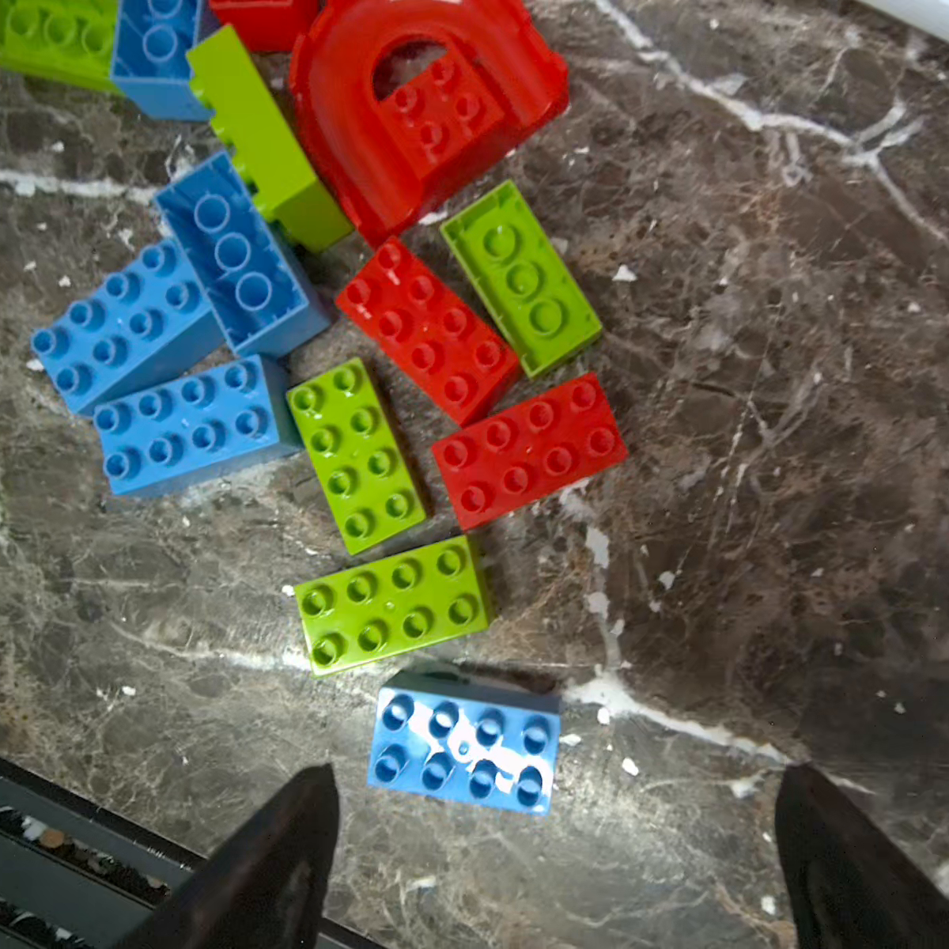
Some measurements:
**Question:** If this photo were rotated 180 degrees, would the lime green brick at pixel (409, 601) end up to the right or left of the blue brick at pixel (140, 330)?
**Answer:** left

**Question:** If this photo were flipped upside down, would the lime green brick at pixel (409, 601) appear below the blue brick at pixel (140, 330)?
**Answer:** no

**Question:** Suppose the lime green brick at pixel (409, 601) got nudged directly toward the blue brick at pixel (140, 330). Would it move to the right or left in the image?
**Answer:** left

